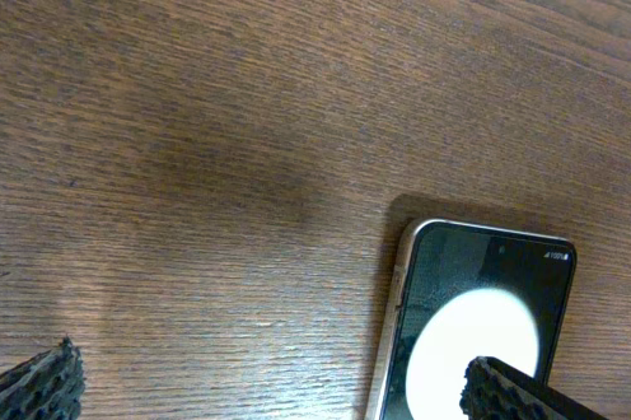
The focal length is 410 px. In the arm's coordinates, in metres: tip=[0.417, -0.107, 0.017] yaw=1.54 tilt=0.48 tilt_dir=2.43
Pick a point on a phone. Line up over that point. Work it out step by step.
Phone: pixel (482, 275)
Going straight down, the gripper lands at: (249, 336)
Gap right in the picture ~ 0.077 m
Gap up in the picture ~ 0.015 m
Picture right, in the arm's axes = (cos(yaw), sin(yaw)) = (cos(1.54), sin(1.54)) = (0.031, 1.000)
Picture up, in the arm's axes = (-sin(yaw), cos(yaw)) = (-1.000, 0.031)
Move = gap right * picture right + gap up * picture up = 0.077 * (0.031, 1.000) + 0.015 * (-1.000, 0.031) = (-0.013, 0.077) m
Goal = tip + move = (0.417, -0.107) + (-0.013, 0.077) = (0.404, -0.030) m
Length of the move = sqrt((-0.013)**2 + 0.077**2) = 0.078 m
Already lined up (within 0.02 m)? 0.078 >= 0.02, so no
